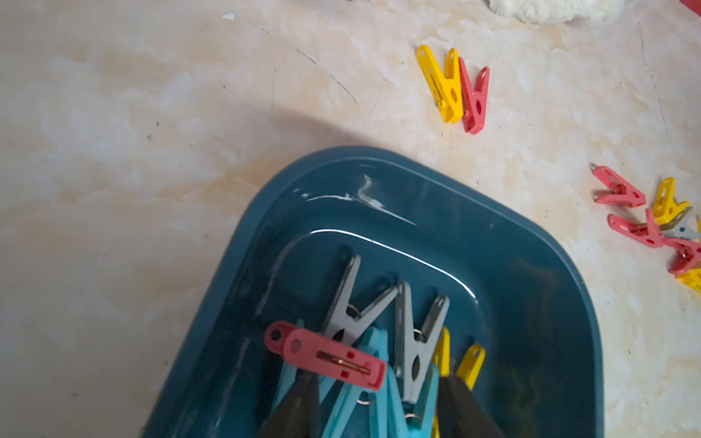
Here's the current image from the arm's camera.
Question: How much farther away does the point at (621, 92) sit than the point at (494, 98) (centimetres)?
Answer: 6.6 cm.

Question: Estimate the distance from the camera to the point at (485, 152). In centimetres, please.
Answer: 23.0 cm.

Question: What is the distance between the camera and the point at (618, 100) (centimetres)?
Answer: 30.7 cm.

Question: For this image, is the camera closer to the point at (614, 204) or not, when compared with the point at (348, 134)? Reply YES or NO.
Answer: NO.

Question: Tell me the distance from the viewpoint to the point at (331, 101). In centimetres, please.
Answer: 19.9 cm.

Question: Tell me the distance between the point at (331, 101) and the point at (348, 134). In centimetres, please.
Answer: 2.3 cm.

